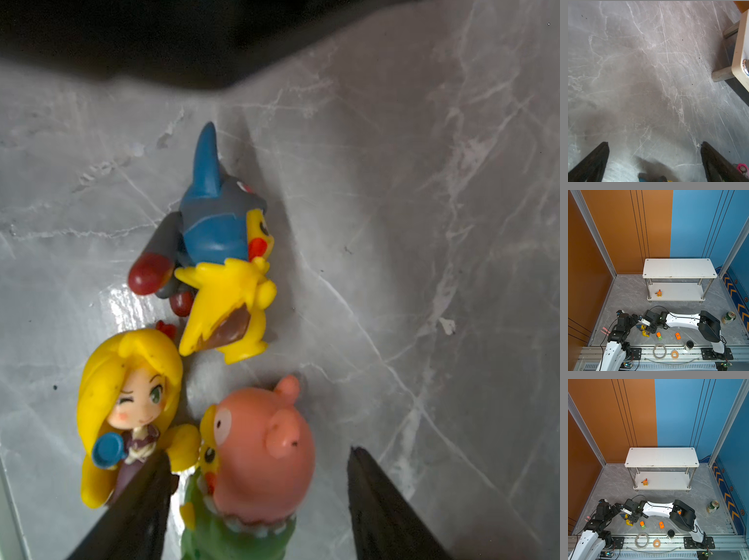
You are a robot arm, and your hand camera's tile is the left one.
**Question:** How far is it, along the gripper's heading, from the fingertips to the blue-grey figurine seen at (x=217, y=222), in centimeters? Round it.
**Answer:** I'd say 4 centimeters.

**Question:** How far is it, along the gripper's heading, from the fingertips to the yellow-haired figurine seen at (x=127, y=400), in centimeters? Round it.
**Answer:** I'd say 2 centimeters.

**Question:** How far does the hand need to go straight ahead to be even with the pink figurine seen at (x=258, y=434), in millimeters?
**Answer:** The pink figurine seen at (x=258, y=434): 8 millimeters.

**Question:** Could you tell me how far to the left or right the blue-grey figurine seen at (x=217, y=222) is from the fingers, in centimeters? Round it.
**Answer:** 1 centimeter to the left, roughly.

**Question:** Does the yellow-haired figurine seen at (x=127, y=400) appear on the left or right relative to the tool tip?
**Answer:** Left, judging by the image.

